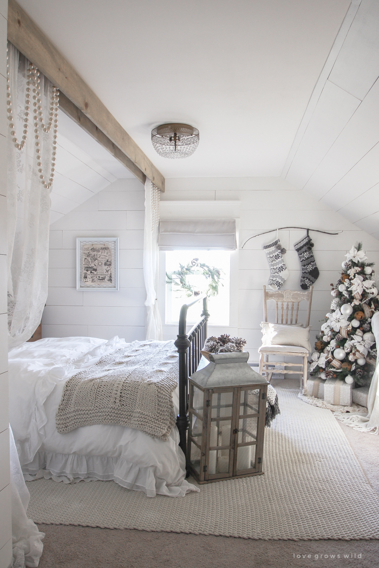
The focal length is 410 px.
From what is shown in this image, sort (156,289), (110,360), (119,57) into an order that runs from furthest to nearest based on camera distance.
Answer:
(156,289), (110,360), (119,57)

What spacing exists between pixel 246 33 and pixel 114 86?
3.05 ft

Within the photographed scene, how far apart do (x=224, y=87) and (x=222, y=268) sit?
8.37 ft

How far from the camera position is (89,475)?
2.30 metres

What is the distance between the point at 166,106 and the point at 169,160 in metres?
1.39

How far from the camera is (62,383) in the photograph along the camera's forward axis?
236 cm

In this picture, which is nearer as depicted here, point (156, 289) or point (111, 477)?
point (111, 477)

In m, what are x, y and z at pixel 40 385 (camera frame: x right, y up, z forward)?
(-0.85, -0.59, 2.34)

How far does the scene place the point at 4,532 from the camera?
1480 mm

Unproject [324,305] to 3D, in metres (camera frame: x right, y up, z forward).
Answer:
(1.51, -0.24, 4.54)

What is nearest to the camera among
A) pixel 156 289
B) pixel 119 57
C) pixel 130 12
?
pixel 130 12

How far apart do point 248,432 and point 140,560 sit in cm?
87

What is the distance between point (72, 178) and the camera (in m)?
4.15

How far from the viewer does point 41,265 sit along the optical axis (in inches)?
75.6

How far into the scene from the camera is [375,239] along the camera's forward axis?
4.38 metres

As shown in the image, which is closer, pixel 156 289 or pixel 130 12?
pixel 130 12

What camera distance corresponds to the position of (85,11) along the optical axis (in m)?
1.79

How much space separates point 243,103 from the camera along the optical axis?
8.98ft

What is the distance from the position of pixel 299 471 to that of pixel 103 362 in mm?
1415

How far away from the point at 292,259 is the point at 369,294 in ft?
3.58

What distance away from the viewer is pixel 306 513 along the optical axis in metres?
2.00

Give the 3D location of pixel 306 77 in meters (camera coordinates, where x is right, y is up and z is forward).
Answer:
(0.67, 1.19, 2.34)
